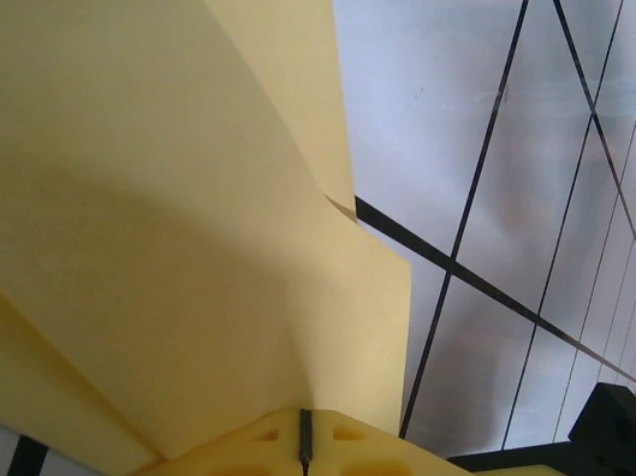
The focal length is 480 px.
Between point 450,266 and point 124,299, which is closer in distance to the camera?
point 124,299

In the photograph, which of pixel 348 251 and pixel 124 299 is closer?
pixel 124 299

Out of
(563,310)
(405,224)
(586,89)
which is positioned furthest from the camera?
(563,310)

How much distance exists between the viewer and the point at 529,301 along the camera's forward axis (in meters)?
0.20

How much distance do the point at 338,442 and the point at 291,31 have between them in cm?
6.7

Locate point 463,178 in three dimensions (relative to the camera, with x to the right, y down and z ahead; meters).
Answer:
(0.040, -0.016, 0.134)

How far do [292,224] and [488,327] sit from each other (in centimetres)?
11.0

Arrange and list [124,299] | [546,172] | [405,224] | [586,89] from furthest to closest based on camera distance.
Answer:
[586,89], [546,172], [405,224], [124,299]

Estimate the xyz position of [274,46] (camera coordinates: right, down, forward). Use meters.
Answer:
(-0.007, -0.030, 0.077)

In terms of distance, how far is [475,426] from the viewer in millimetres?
175

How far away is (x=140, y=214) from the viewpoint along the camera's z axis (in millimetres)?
63

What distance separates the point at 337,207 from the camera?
3.73 inches

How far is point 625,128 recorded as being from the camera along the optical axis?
287 mm

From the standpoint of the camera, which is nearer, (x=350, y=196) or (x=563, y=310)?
(x=350, y=196)

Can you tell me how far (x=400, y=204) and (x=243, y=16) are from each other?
57 millimetres

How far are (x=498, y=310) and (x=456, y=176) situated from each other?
0.07m

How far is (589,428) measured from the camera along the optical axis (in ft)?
0.47

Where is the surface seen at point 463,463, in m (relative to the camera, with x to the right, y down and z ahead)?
(0.038, 0.059, 0.123)

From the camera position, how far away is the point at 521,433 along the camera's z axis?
0.23 meters

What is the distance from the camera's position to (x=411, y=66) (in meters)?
0.11

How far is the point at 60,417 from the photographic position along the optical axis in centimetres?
5.8

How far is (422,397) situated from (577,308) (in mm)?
175
